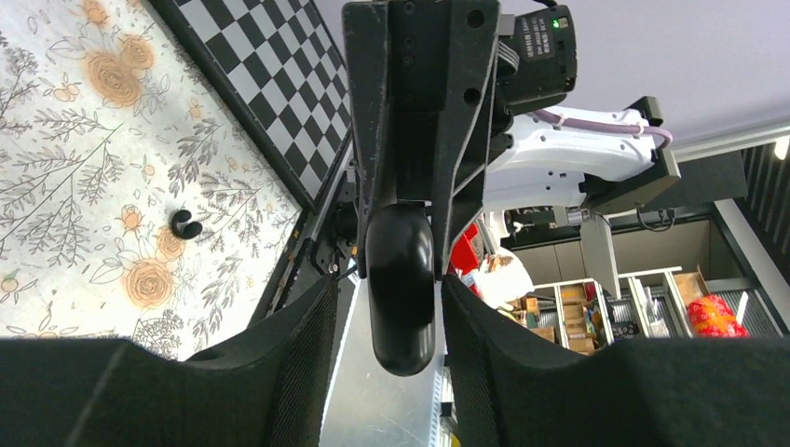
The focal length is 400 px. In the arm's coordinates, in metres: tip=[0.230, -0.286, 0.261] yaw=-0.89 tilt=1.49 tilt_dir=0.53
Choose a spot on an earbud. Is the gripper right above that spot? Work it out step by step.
Earbud: pixel (184, 228)
Going straight down, the gripper lands at: (31, 347)
Error right in the picture ≈ 0.069 m
Error up in the picture ≈ 0.119 m
Picture right, in the arm's axes = (cos(yaw), sin(yaw)) = (cos(-0.89), sin(-0.89)) = (0.629, -0.777)
Picture up, in the arm's axes = (-sin(yaw), cos(yaw)) = (0.777, 0.629)
Move = error right × picture right + error up × picture up = 0.069 × (0.629, -0.777) + 0.119 × (0.777, 0.629) = (0.136, 0.021) m
Target = tip + move = (0.230, -0.286) + (0.136, 0.021) = (0.366, -0.265) m
Length of the move = √(0.136² + 0.021²) = 0.138 m
Lined up (within 0.02 m)? 0.138 ≥ 0.02, so no
